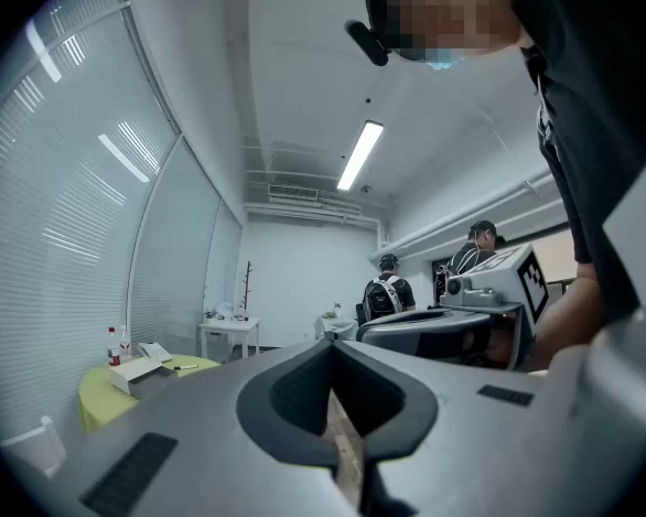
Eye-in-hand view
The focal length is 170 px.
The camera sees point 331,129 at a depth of 2.15 m.
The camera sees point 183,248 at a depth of 1.38 m.
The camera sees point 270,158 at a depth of 2.63 m.
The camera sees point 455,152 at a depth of 1.88 m.
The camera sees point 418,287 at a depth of 2.82 m.
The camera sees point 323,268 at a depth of 3.60 m.
